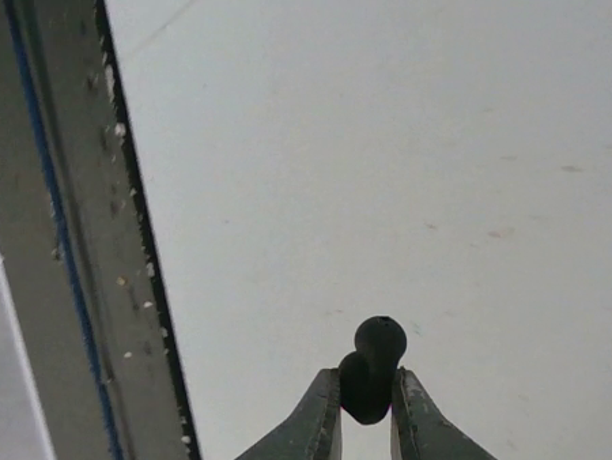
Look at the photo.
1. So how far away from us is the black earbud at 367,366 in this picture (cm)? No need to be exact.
14
